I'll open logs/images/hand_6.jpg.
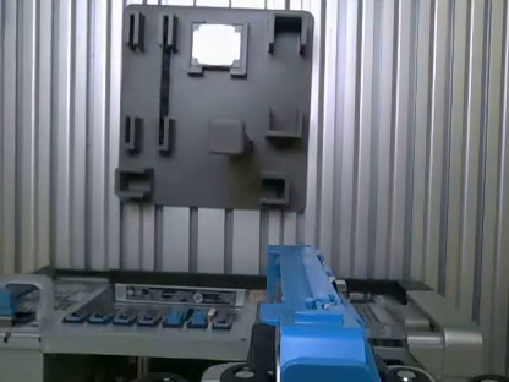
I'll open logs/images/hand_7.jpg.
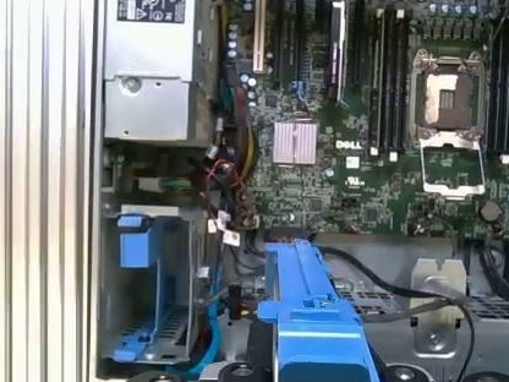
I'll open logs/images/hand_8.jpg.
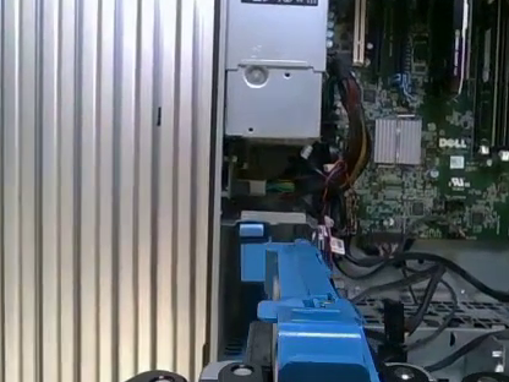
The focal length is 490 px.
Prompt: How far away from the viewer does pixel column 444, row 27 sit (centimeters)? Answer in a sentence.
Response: Relative to the camera, pixel column 444, row 27 sits at a depth of 41.4 centimetres.

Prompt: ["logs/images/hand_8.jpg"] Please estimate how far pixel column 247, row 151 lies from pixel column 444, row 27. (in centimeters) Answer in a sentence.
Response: The distance of pixel column 247, row 151 from pixel column 444, row 27 is about 20.5 centimetres.

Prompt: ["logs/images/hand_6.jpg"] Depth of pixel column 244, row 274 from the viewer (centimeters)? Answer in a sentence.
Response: Pixel column 244, row 274 is at a depth of 52.3 centimetres.

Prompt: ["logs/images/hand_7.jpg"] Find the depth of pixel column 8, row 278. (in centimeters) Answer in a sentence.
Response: The z-distance from the camera to pixel column 8, row 278 is 55.2 centimetres.

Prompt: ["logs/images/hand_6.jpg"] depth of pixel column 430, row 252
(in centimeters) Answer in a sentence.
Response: From the lens, pixel column 430, row 252 is about 52.9 centimetres away.

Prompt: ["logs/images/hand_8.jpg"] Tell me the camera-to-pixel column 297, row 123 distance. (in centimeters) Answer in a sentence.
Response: Seen from the camera, pixel column 297, row 123 lies at a depth of 32.2 centimetres.

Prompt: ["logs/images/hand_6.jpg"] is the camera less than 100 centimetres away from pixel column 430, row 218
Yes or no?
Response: yes

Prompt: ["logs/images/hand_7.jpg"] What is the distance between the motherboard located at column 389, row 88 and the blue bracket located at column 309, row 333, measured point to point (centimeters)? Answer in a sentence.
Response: As the crow flies, the motherboard located at column 389, row 88 to the blue bracket located at column 309, row 333 is 43.5 centimetres.

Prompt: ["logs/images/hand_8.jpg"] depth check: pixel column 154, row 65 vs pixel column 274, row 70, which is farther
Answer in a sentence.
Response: Out of pixel column 154, row 65 and pixel column 274, row 70, the one further from the camera is pixel column 154, row 65.

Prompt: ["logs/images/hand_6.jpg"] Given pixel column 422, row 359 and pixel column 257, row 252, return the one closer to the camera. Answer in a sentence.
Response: Of pixel column 422, row 359 and pixel column 257, row 252, the shallower in depth is pixel column 422, row 359.

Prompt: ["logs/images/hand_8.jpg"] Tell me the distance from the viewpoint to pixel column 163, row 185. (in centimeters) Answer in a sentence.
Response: Pixel column 163, row 185 has a depth from the camera of 50.2 centimetres.

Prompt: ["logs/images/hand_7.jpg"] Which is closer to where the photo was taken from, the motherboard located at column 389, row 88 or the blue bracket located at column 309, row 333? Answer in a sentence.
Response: Of the motherboard located at column 389, row 88 and the blue bracket located at column 309, row 333, the shallower in depth is the blue bracket.

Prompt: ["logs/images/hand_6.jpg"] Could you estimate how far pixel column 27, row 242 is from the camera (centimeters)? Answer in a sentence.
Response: The distance from the camera to pixel column 27, row 242 is 53.9 centimetres.

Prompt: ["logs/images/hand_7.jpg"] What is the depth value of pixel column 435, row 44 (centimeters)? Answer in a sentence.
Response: The camera sees pixel column 435, row 44 at a depth of 49.9 centimetres.

